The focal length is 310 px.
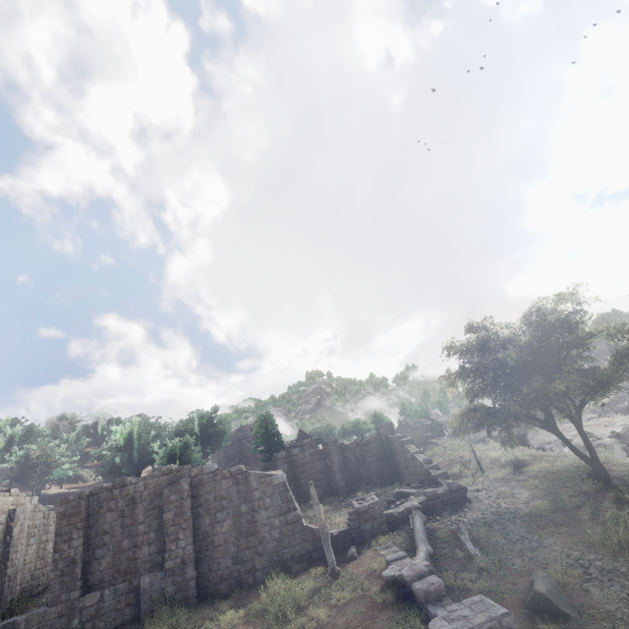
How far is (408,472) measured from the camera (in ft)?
73.5

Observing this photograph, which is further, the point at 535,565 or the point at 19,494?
the point at 19,494

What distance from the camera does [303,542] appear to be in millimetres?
15578

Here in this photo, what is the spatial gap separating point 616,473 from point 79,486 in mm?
91930

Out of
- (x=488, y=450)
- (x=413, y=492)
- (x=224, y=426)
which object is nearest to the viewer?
(x=413, y=492)

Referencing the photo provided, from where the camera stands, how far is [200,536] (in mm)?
15516

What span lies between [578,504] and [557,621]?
23.4 feet

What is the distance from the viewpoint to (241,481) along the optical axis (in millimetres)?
16719

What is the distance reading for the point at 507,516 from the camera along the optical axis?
14.2 meters

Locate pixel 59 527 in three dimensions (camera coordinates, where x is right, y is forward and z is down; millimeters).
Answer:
(-12303, 15172, 10265)

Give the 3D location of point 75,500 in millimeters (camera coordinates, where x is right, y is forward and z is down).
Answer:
(-11943, 15695, 9295)

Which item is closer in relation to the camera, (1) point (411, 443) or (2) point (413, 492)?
(2) point (413, 492)

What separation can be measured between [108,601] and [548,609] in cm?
1726

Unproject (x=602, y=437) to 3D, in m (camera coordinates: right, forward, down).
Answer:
(40.24, 43.88, 17.21)

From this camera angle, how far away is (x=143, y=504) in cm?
1602

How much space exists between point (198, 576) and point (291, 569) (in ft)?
14.4

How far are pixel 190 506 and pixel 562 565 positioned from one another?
15.3 meters

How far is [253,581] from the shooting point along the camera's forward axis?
48.5 feet

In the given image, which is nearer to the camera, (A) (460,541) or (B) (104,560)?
(A) (460,541)

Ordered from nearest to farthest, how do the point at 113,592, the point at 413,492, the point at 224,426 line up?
1. the point at 113,592
2. the point at 413,492
3. the point at 224,426

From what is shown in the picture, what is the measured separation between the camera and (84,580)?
1455cm

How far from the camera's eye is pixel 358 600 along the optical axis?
11.0 metres

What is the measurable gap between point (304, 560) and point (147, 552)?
752cm
